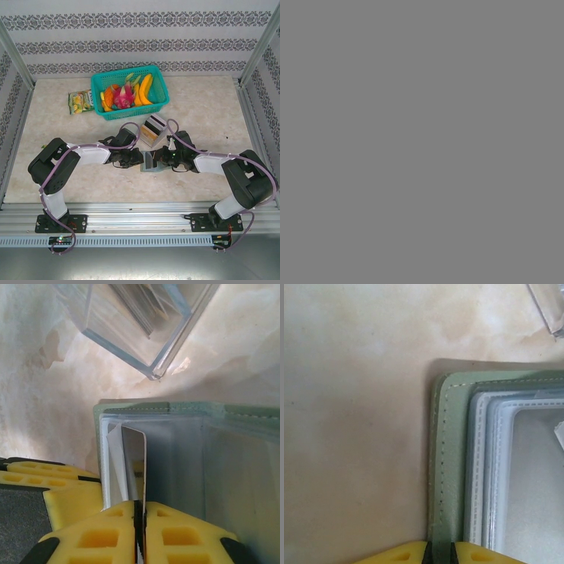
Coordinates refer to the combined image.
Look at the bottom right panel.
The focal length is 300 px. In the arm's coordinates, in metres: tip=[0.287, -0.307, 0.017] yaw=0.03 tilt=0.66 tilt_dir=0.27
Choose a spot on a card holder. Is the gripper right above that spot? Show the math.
Card holder: at (452, 459)
Where the gripper would land: (441, 555)
Error right in the picture ≈ 0.003 m
Error up in the picture ≈ 0.032 m
Picture right, in the arm's axes = (cos(yaw), sin(yaw)) = (cos(0.03), sin(0.03)) = (1.000, 0.030)
Picture up, in the arm's axes = (-sin(yaw), cos(yaw)) = (-0.030, 1.000)
Move = error right * picture right + error up * picture up = 0.003 * (1.000, 0.030) + 0.032 * (-0.030, 1.000) = (0.002, 0.032) m
Target = tip + move = (0.287, -0.307) + (0.002, 0.032) = (0.289, -0.275) m
Distance to move = sqrt(0.002^2 + 0.032^2) = 0.032 m
Lined up (within 0.02 m)? 0.032 >= 0.02, so no
